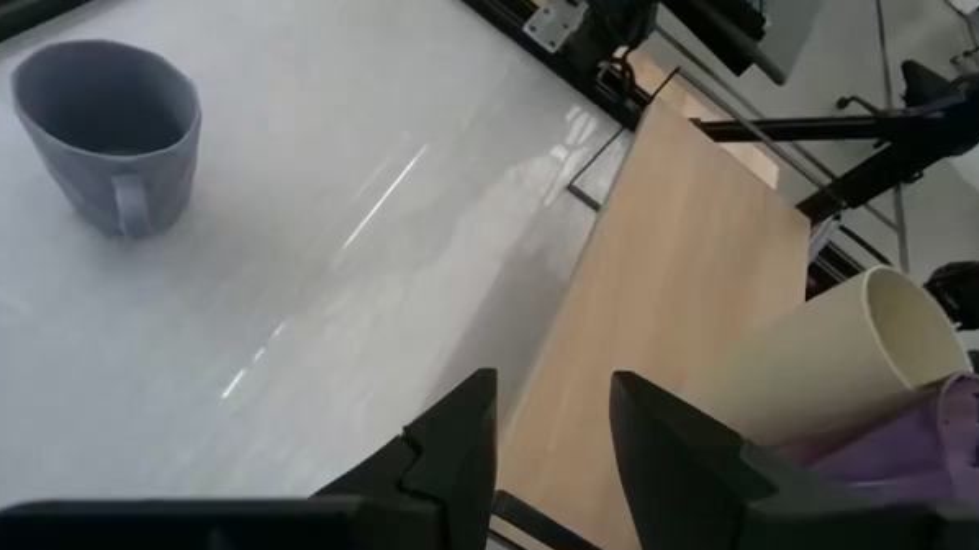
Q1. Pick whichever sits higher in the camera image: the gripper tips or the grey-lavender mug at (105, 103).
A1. the grey-lavender mug at (105, 103)

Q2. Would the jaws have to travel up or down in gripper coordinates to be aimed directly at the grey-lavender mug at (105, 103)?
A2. up

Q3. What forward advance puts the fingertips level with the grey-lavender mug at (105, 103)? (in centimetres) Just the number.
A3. 26.9

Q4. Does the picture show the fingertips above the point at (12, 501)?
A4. yes

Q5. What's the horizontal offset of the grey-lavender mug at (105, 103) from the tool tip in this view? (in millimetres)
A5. left 276

